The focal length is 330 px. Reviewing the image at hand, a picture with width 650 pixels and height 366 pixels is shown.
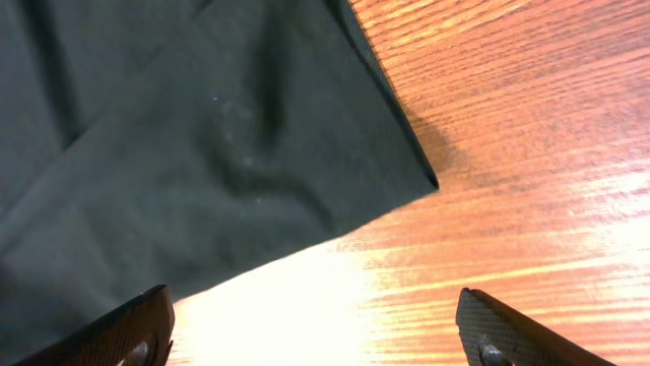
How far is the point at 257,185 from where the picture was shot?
0.193 m

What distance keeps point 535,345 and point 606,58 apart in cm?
12.7

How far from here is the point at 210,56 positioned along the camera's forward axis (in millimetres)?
174

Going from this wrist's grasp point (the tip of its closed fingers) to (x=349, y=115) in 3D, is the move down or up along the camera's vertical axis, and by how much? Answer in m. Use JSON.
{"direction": "up", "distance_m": 0.068}

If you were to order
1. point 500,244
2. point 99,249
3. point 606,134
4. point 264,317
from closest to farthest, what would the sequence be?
point 606,134, point 500,244, point 264,317, point 99,249

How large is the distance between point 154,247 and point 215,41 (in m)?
0.150

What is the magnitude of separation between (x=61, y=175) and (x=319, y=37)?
0.214 metres

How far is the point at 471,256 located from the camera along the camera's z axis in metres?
0.173

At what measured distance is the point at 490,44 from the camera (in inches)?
5.46

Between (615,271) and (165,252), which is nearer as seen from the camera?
(615,271)

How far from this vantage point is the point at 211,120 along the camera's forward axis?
187 millimetres

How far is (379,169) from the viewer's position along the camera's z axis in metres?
0.170

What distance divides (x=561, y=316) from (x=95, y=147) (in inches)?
11.61

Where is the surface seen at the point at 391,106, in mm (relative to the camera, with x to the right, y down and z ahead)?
(33, -36, 158)

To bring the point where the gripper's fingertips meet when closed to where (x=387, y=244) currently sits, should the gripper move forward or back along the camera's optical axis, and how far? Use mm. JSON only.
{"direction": "forward", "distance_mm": 89}

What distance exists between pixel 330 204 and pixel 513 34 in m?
0.116

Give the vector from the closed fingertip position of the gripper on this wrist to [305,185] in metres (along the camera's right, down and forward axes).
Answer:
(-0.009, -0.033, 0.090)

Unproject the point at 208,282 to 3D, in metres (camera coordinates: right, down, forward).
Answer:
(-0.080, 0.070, 0.231)

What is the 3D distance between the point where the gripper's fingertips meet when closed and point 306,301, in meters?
0.126

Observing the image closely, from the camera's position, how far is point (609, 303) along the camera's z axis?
6.35 inches

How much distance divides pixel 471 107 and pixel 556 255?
3.36 inches

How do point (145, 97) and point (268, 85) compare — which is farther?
point (145, 97)

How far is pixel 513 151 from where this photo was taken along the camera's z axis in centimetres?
15.0

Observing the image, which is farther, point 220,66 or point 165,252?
point 165,252

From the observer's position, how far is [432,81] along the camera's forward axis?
0.150m

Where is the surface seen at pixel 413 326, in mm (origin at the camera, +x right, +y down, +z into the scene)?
(55, 87, 198)

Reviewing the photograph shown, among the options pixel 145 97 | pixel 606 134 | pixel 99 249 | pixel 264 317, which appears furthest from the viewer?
pixel 99 249
